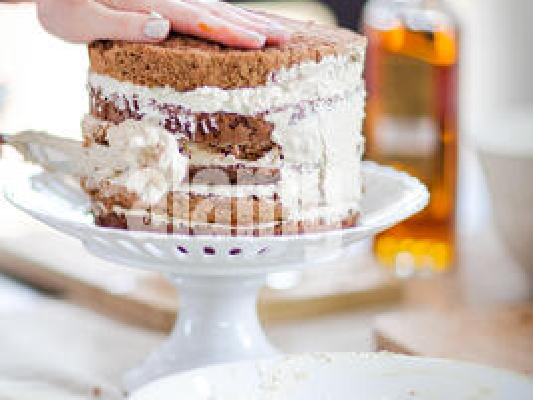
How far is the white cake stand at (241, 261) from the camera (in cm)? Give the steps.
Edge pixels: (10, 203), (426, 190)
Physical size ≈ 27.3 cm
Size in the image = √((426 - 10)² + (203 - 190)²) = 416 px
Focal length ≈ 1300 px
Depth = focal length × physical size / size in the image = 1300 × 27.3 / 416 = 85.3 cm
